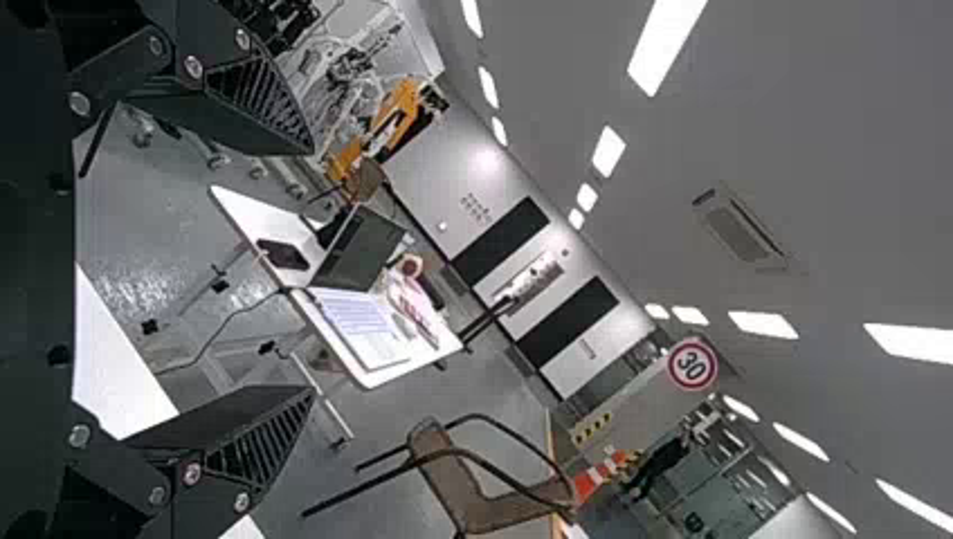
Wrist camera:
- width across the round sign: 44 centimeters.
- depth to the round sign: 449 centimeters.
